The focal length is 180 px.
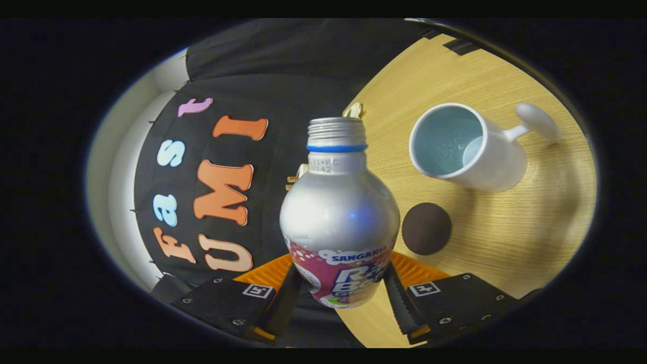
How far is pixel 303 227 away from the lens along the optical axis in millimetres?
79

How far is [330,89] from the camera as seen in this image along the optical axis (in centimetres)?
66.1

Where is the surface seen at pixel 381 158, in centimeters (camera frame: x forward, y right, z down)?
(29.6, 10.0, -4.6)

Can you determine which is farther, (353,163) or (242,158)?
(242,158)

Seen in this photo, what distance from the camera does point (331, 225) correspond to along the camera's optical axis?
7.5 cm

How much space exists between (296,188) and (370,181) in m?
0.04

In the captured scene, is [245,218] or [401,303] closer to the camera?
[401,303]

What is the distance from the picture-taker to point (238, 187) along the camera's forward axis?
61.2cm

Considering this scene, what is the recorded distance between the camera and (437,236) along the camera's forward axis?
0.15m

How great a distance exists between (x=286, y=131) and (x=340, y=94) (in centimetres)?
30.5

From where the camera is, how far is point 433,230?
0.525ft

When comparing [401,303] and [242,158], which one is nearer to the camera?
[401,303]

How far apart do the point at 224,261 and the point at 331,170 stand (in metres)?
0.77

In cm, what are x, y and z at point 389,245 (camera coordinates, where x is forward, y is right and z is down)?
(8.7, 3.7, 4.1)

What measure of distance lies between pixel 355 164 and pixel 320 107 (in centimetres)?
66.8

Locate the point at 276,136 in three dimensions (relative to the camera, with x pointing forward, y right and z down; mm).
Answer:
(634, -177, -197)

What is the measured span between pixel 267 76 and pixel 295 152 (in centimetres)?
42.5

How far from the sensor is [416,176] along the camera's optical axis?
7.94 inches

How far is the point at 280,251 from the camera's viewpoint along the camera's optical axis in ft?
2.15

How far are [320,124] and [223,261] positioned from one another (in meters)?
0.79

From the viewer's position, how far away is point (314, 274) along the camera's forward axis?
0.09 m
